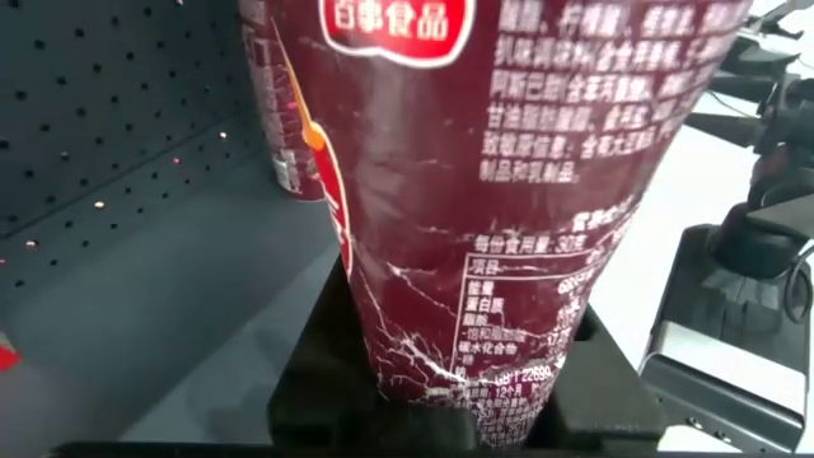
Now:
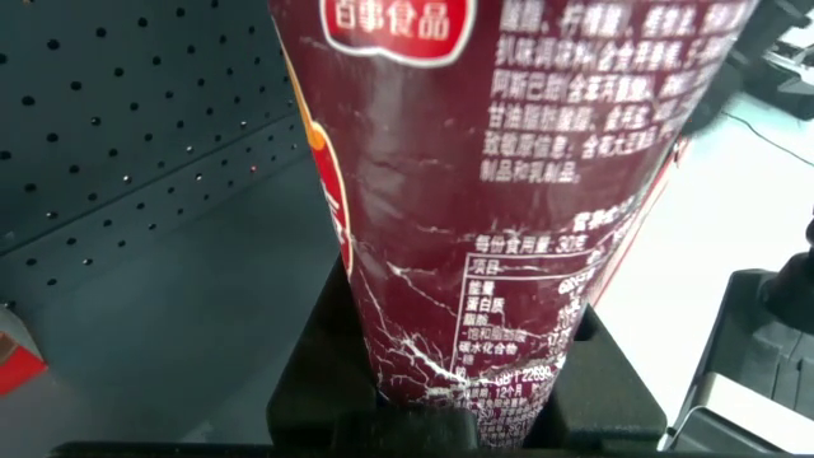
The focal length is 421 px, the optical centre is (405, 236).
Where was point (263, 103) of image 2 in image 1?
[235, 93]
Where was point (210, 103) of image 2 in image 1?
[183, 94]
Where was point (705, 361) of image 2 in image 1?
[660, 311]
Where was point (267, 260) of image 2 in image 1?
[247, 235]
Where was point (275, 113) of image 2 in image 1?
[243, 102]
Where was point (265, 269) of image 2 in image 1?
[245, 243]
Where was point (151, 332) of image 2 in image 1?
[143, 302]
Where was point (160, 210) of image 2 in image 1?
[146, 194]
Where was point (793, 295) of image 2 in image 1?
[735, 244]
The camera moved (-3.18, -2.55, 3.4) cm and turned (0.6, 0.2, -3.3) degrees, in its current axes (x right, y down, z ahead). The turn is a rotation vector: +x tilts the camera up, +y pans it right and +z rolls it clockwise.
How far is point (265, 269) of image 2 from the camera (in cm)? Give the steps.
Same point in image 1: (245, 243)
Lens distortion: small
With the camera's turn undone = (245, 243) rotated by (-0.6, -0.2, 3.3) degrees = (243, 238)
Shift in y = 238 - 269 = -31 px
Pixels from centre = 238 - 236 = 2 px
Depth = (focal length * move down - pixels from centre * move ahead) / shift = (421 * (-2.55) - 2 * 3.4) / (-31) = (-1073.55 - 6.8) / (-31) = -1080.35 / (-31) = 34.8 cm
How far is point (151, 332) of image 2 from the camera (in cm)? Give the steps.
Same point in image 1: (143, 302)
Lens distortion: small
With the camera's turn undone = (143, 302) rotated by (-0.6, -0.2, 3.3) degrees = (137, 291)
Shift in y = 291 - 332 = -41 px
Pixels from centre = 291 - 236 = 55 px
Depth = (focal length * move down - pixels from centre * move ahead) / shift = (421 * (-2.55) - 55 * 3.4) / (-41) = (-1073.55 - 187) / (-41) = -1260.55 / (-41) = 30.7 cm
